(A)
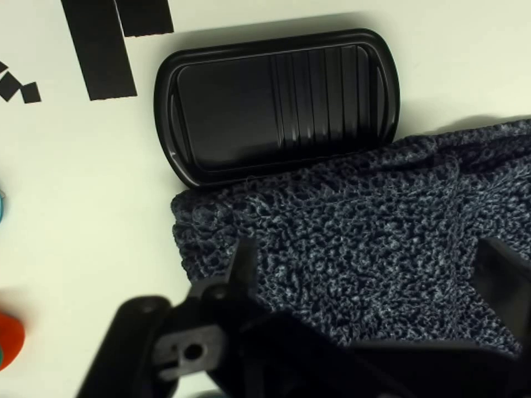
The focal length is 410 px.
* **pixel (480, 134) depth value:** 46 centimeters.
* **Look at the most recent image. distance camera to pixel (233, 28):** 43 centimeters.
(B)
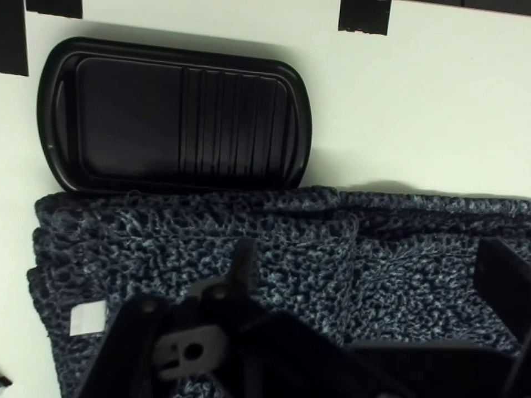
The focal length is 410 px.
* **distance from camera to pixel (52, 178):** 45 centimeters.
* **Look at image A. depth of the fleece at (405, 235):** 45 centimeters.
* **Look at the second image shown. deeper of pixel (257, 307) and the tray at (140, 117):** The tray at (140, 117).
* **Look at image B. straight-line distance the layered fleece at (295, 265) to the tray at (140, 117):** 22 centimeters.
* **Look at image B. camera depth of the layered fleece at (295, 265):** 40 centimeters.
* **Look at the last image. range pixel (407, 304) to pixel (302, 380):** 44 centimeters.
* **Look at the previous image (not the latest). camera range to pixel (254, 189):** 46 centimeters.
